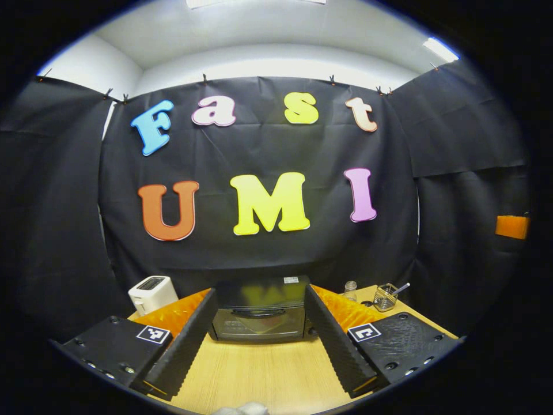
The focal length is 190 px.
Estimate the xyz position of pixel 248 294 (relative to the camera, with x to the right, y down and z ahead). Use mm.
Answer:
(-77, 284, 472)

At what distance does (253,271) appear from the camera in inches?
29.53

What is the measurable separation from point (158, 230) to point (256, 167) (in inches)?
21.67

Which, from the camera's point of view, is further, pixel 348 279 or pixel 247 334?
pixel 348 279

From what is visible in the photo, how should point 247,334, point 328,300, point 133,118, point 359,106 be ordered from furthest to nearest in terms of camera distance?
point 359,106, point 133,118, point 247,334, point 328,300

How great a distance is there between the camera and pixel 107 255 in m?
0.572

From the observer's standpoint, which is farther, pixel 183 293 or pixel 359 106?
pixel 359 106

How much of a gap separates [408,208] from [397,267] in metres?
0.388

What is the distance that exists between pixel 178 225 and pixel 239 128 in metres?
0.574

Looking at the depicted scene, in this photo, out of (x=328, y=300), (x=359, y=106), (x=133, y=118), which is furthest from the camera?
(x=359, y=106)

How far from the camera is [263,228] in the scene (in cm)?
79.3

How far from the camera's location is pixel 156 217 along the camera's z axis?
70.4 centimetres

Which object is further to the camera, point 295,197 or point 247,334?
point 295,197

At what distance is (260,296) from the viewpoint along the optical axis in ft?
1.502

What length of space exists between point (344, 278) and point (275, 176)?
656 millimetres

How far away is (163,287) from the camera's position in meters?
0.551

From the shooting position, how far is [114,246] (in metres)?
0.620

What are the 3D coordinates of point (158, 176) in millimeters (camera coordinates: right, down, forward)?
(-545, -171, 720)

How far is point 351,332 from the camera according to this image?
65mm

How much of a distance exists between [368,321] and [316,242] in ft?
2.421

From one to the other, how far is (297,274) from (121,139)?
1186 millimetres

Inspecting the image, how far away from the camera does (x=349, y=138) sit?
827 millimetres

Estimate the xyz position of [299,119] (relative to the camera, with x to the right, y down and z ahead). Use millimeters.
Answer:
(124, -498, 821)
